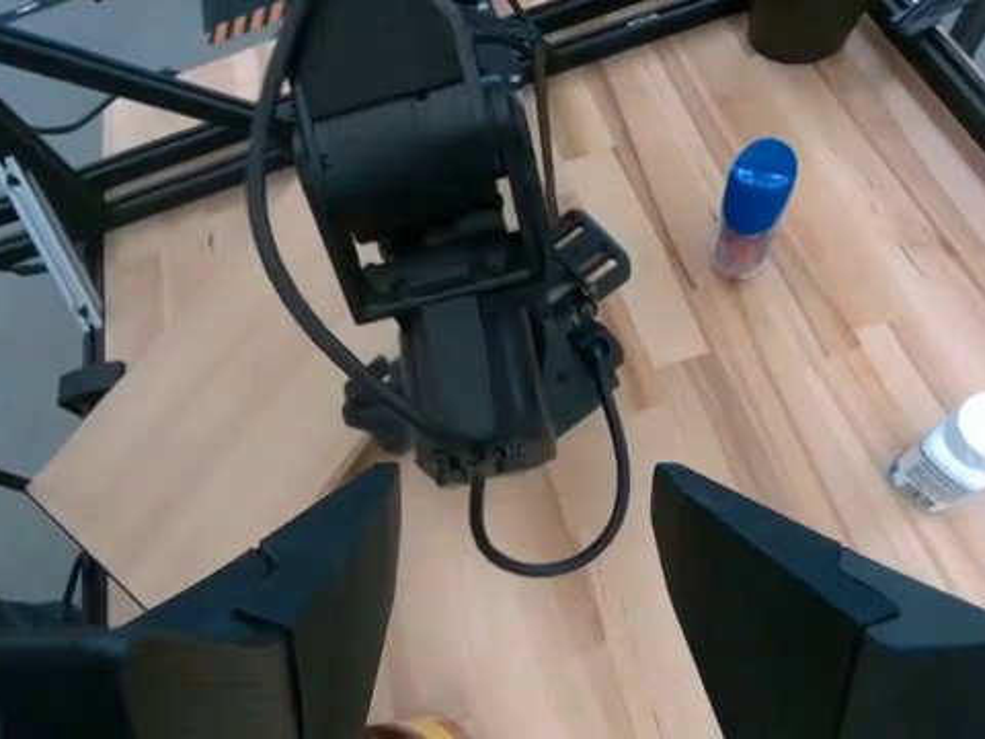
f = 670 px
**From the camera's perspective, should a hand pushing the blue-capped bottle at pixel (x=766, y=167) sideways away from the gripper start on its right or left side?
A: left B: right**
A

**In the camera's view, would moving the gripper a little to the right bring it sideways nearer to the blue-capped bottle at pixel (x=766, y=167)?
A: yes B: no**
A

